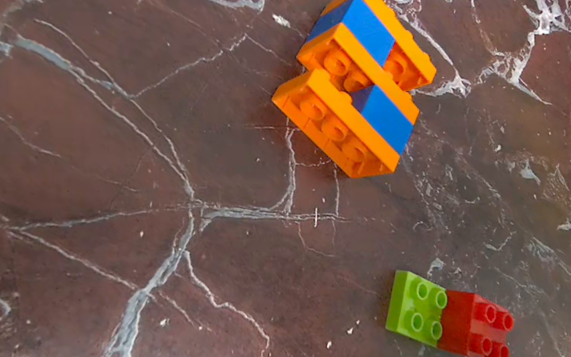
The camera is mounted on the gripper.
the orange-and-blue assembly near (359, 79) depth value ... 23.5 centimeters
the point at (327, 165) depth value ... 24.6 centimeters
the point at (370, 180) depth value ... 26.4 centimeters
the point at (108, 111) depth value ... 18.2 centimeters
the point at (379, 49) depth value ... 23.2 centimeters
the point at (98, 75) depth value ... 18.1 centimeters
